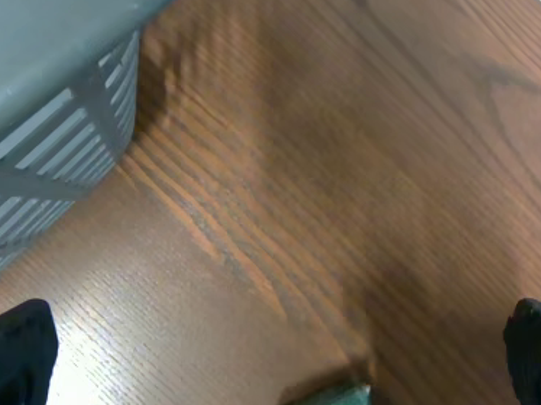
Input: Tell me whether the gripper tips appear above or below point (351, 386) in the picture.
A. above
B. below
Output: A
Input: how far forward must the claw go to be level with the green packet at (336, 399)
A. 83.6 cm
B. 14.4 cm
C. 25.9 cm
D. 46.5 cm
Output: B
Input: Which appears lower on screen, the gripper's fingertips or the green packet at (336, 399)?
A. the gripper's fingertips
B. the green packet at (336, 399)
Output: B
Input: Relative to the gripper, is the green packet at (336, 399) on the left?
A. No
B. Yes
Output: A
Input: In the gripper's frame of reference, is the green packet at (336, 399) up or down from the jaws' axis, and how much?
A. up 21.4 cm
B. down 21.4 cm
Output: B
